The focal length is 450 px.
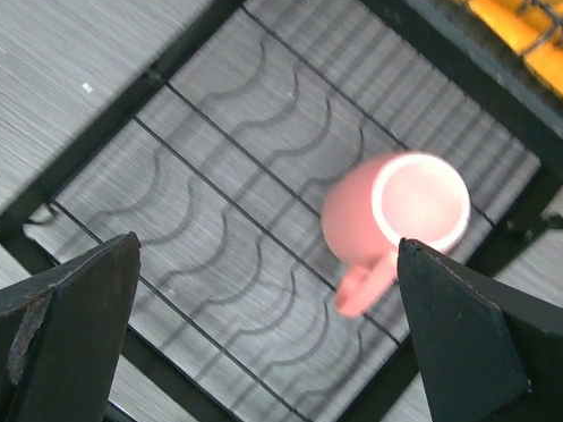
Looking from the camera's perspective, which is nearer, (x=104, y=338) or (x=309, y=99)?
(x=104, y=338)

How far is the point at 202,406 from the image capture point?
12.61 inches

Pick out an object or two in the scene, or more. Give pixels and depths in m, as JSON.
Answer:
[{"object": "rack", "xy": [114, 143], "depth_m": 0.354}, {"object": "pink handled mug", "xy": [398, 211], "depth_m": 0.255}]

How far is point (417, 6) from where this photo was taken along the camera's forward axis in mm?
133

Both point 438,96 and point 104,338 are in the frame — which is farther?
point 438,96

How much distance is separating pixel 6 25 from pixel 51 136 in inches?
4.13

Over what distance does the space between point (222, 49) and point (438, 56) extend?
0.257 m

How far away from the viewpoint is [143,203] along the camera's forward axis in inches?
13.86

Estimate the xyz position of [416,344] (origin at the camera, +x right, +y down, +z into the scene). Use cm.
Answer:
(3.9, 3.9, 13.1)

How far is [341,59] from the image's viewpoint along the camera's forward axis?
371 mm

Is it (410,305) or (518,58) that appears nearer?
(410,305)

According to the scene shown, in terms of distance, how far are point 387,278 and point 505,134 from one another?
202 millimetres

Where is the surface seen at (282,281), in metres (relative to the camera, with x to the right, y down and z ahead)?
(0.001, 0.056, 0.354)

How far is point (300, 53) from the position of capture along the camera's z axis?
0.367 m

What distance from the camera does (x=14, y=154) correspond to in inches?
14.15

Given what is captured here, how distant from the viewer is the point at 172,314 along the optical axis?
1.133ft

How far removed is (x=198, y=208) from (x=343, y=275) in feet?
0.418

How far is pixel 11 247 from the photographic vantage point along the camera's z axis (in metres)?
0.293
